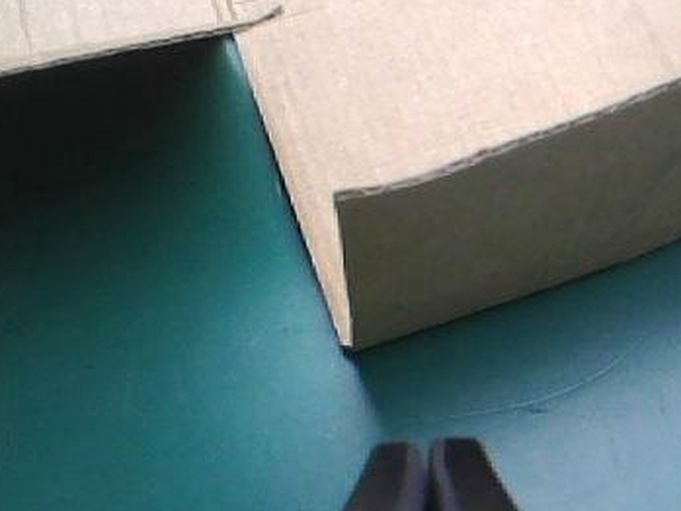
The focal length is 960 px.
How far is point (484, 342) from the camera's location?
0.772 feet

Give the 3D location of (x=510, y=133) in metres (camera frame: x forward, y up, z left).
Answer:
(0.258, 0.033, -0.046)

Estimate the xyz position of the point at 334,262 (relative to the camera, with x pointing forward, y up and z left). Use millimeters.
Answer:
(246, -2, 1)

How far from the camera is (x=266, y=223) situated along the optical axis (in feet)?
0.829

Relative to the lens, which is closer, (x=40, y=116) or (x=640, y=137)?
(x=640, y=137)

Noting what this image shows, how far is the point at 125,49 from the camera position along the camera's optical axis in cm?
26.1

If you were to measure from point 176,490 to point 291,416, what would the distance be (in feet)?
0.101

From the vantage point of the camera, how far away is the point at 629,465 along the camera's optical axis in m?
0.221

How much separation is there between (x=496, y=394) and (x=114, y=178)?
11.5cm

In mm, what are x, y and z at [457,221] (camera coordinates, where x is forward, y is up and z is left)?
(182, 7, -22)

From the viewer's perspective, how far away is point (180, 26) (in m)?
0.277

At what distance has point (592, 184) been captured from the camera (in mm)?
185

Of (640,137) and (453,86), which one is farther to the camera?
(453,86)

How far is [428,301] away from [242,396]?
52 millimetres

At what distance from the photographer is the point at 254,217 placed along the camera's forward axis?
25.4 cm

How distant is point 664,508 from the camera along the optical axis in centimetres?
21.6

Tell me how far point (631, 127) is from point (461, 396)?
0.289ft

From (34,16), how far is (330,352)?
12.7cm

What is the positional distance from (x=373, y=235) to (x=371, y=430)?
0.228 ft

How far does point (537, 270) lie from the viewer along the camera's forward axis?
0.223 m

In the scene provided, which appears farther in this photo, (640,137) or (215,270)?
(215,270)
